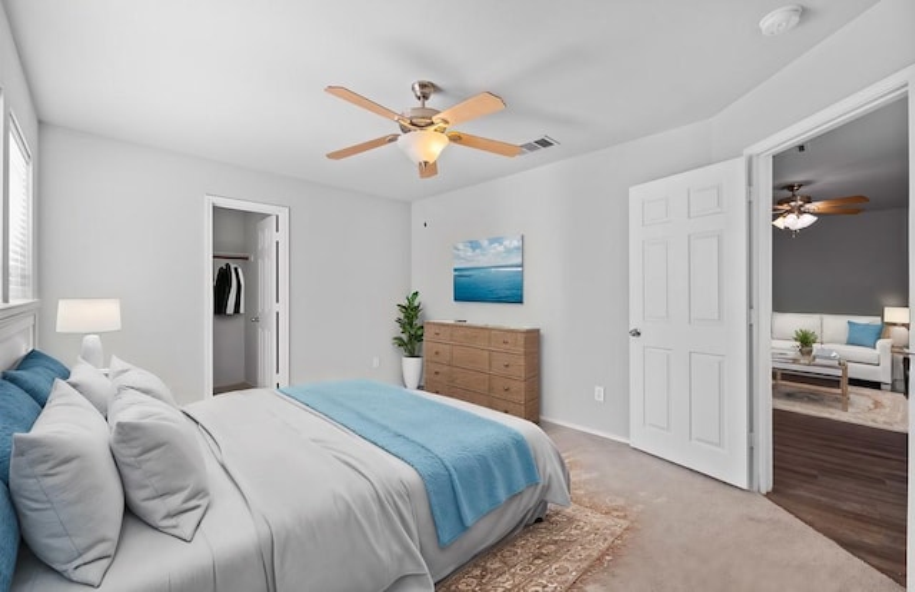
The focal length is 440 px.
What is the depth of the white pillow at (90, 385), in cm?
191.7
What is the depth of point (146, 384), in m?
1.997
